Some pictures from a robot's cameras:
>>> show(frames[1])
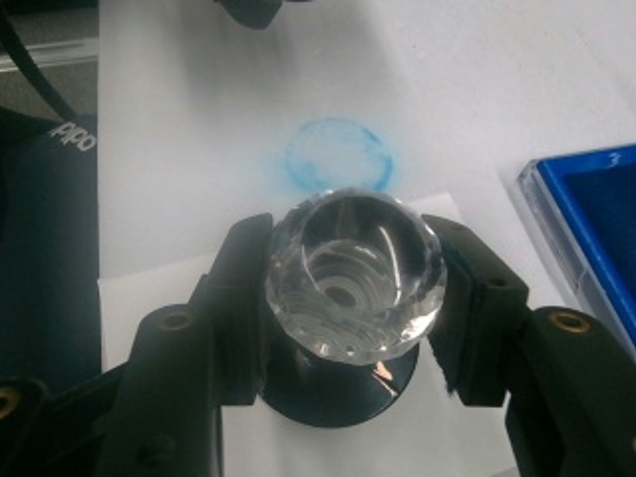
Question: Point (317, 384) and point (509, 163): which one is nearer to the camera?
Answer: Point (317, 384)

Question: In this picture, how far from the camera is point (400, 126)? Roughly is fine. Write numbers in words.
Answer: Twenty-one centimetres

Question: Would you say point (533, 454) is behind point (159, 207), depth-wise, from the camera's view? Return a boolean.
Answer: False

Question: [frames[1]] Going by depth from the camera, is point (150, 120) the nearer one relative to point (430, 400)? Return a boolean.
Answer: False

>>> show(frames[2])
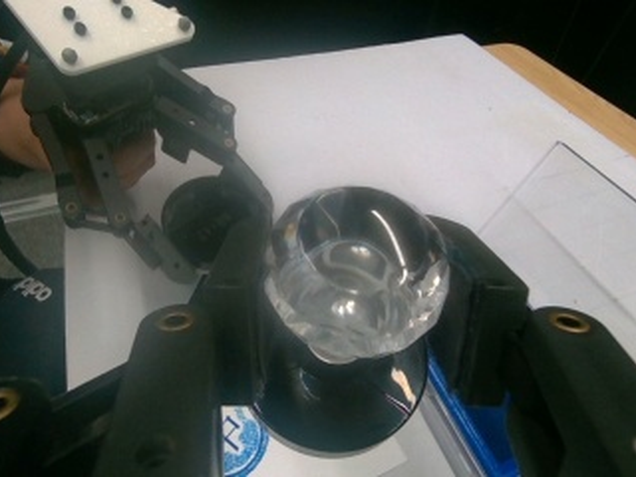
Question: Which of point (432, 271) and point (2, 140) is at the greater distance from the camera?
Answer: Point (2, 140)

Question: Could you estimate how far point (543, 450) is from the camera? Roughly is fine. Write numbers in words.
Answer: Six centimetres

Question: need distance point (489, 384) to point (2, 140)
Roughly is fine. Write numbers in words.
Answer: Thirty centimetres

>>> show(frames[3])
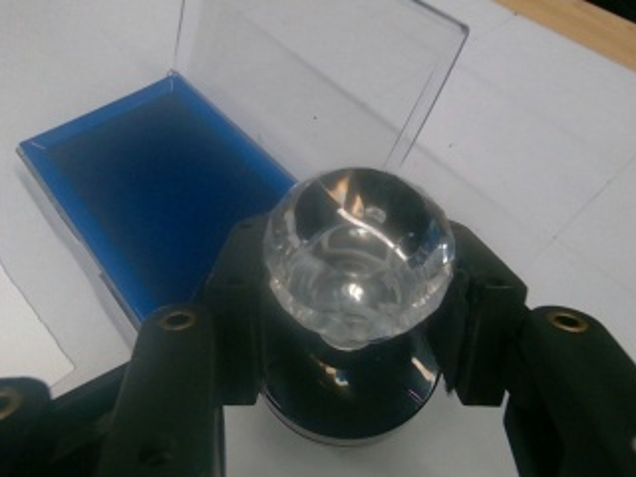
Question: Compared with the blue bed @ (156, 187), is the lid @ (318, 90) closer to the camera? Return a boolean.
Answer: False

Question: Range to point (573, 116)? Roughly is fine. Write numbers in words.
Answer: Twenty-five centimetres

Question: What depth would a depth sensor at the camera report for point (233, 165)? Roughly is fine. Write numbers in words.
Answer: Nineteen centimetres

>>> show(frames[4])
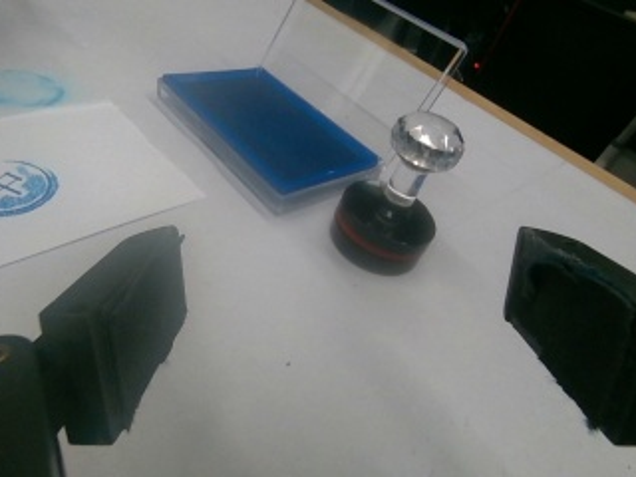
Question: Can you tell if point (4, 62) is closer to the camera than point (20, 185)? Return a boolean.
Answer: False

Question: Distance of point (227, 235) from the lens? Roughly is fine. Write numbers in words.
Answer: Twenty-one centimetres

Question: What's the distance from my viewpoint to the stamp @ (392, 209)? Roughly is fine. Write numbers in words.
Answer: Twenty-two centimetres

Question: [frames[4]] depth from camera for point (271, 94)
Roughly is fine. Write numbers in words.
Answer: Thirty-one centimetres

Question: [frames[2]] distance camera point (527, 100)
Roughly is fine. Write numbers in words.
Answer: Forty-seven centimetres

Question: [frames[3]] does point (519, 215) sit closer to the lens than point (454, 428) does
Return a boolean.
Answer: False

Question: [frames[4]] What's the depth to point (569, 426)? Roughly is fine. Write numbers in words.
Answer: Nineteen centimetres

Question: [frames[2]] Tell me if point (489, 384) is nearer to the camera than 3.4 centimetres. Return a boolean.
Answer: False

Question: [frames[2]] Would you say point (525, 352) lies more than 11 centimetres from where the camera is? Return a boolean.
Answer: False

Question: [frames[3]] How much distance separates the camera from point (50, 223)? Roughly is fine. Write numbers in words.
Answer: Nineteen centimetres

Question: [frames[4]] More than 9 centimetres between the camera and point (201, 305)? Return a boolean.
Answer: True

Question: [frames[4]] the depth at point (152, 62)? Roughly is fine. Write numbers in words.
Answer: Thirty-three centimetres

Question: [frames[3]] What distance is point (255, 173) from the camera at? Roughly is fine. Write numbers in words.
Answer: Nineteen centimetres

